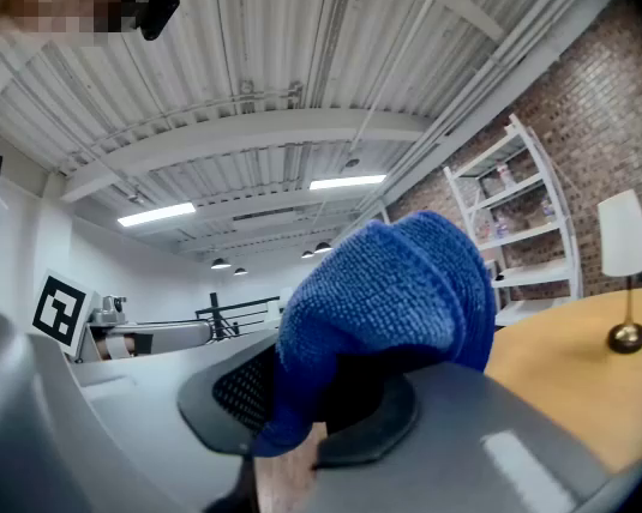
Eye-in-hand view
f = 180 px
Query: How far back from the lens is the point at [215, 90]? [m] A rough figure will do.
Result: The depth of the point at [215, 90] is 1.09m.
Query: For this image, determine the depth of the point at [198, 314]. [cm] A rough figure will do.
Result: The camera sees the point at [198, 314] at a depth of 297cm.
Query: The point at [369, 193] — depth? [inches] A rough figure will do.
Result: Along the camera's viewing axis, the point at [369, 193] is 145in out.
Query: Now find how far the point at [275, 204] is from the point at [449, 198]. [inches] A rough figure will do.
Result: Going straight from the point at [449, 198] to the point at [275, 204] covers 118in.
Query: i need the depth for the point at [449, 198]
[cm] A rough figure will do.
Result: The depth of the point at [449, 198] is 245cm.
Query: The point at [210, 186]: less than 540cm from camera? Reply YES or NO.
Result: YES
